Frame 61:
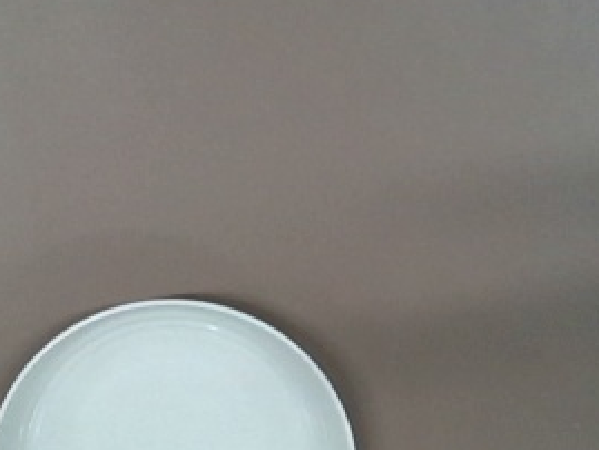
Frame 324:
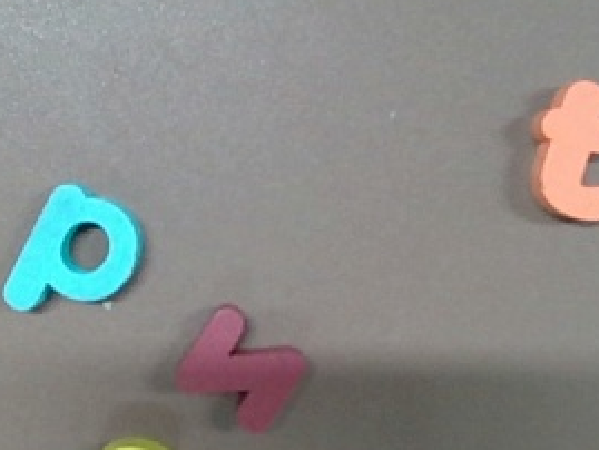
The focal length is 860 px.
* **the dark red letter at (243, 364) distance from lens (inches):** 7.7
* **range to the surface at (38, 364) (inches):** 7.9
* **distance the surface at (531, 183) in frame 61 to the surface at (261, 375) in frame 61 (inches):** 6.9
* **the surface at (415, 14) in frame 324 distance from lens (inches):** 8.0
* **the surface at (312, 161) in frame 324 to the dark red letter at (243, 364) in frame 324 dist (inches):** 2.0
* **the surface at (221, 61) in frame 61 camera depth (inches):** 17.6
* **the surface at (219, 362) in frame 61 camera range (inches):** 18.3
